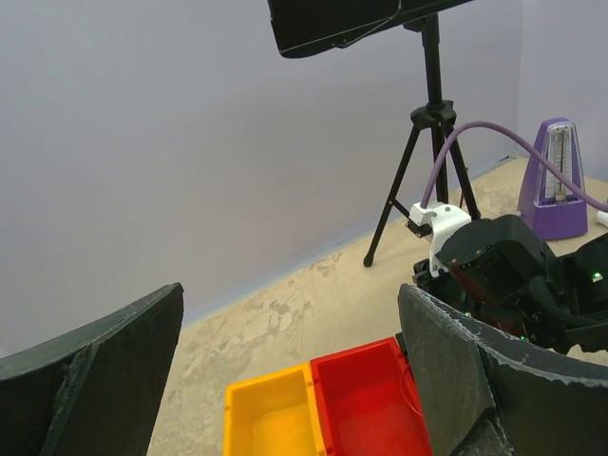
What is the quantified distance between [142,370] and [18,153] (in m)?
0.601

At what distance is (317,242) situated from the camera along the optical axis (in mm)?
826

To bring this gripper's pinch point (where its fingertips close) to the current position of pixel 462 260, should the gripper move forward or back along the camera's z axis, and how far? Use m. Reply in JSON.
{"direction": "forward", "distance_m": 0.151}

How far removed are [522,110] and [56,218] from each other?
3.330ft

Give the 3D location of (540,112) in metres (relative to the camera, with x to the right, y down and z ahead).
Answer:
(0.536, -0.276, 0.853)

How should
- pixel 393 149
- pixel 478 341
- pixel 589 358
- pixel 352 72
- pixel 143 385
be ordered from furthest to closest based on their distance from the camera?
pixel 393 149
pixel 352 72
pixel 589 358
pixel 143 385
pixel 478 341

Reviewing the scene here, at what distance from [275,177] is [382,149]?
24.3 cm

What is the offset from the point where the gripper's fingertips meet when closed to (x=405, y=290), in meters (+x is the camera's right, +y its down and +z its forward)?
(0.044, -0.002, -0.007)

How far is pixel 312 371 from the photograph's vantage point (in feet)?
1.590

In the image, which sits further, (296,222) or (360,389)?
(296,222)

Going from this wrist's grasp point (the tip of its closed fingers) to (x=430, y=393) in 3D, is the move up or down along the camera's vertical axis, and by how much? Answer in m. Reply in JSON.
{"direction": "down", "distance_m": 0.025}

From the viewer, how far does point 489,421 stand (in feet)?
0.250

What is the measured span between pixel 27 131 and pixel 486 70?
88.7cm

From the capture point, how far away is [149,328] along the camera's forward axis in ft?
0.376

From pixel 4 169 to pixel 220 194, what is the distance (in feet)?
1.068

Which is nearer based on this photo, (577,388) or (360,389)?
(577,388)

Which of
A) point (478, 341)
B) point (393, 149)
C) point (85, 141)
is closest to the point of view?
point (478, 341)

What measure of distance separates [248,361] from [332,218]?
0.347 m

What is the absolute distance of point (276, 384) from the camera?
49.6 cm

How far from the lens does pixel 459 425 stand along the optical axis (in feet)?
0.299

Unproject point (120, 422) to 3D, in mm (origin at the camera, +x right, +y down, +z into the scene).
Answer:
(-50, 51, 97)

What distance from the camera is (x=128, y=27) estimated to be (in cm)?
53.6

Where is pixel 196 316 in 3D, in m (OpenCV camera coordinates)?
(-0.232, 0.175, 0.753)

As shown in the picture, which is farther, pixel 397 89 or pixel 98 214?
pixel 397 89

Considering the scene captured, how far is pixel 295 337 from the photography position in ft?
2.101

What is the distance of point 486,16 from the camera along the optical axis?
0.766 m

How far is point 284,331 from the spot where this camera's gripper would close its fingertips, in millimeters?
535
